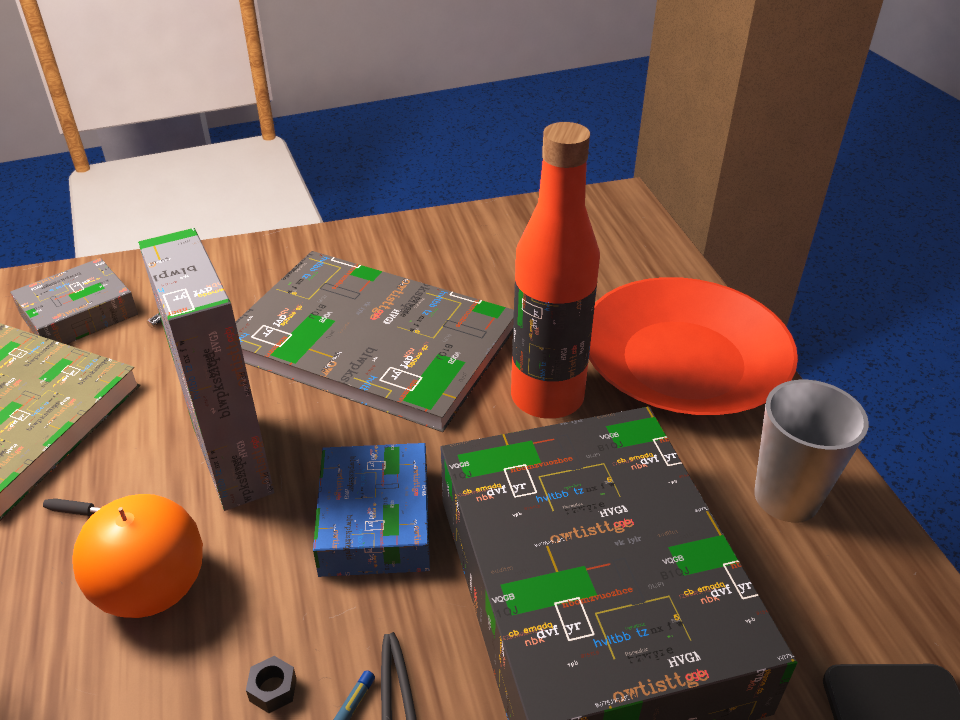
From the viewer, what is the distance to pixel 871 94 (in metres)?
3.144

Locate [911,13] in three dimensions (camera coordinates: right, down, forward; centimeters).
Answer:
(154.8, -124.3, 321.5)

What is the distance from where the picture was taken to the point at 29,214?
254.3 centimetres

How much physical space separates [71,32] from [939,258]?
2.142 meters

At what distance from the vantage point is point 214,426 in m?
0.586

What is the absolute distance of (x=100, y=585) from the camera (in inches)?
20.91

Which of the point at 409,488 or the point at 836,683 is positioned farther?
the point at 409,488

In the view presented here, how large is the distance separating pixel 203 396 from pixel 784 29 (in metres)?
1.201

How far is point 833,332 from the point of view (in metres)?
2.161

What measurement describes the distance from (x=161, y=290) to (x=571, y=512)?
0.286 m

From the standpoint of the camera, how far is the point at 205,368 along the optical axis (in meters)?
0.554

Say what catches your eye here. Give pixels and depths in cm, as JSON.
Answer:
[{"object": "box", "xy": [75, 302], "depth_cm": 77.6}]

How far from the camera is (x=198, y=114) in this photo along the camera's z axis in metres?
2.263

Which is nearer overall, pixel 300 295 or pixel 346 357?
pixel 346 357

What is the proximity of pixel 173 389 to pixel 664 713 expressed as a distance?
1.510 ft

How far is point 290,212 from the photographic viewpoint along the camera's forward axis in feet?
5.584

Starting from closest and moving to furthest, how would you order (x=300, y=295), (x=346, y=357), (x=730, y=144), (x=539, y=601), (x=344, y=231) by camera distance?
1. (x=539, y=601)
2. (x=346, y=357)
3. (x=300, y=295)
4. (x=344, y=231)
5. (x=730, y=144)

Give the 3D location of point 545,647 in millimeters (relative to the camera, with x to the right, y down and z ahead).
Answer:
(36, 158, 491)
